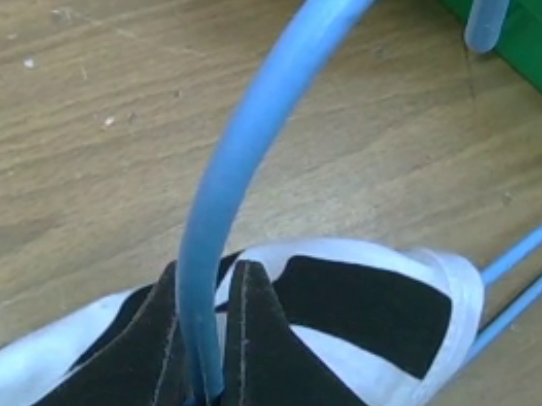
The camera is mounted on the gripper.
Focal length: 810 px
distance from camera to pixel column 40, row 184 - 25.9 cm
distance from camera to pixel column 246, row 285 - 13.2 cm
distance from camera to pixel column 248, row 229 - 26.8 cm
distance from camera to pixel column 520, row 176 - 29.0 cm
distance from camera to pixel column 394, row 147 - 28.3 cm
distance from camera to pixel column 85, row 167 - 26.3 cm
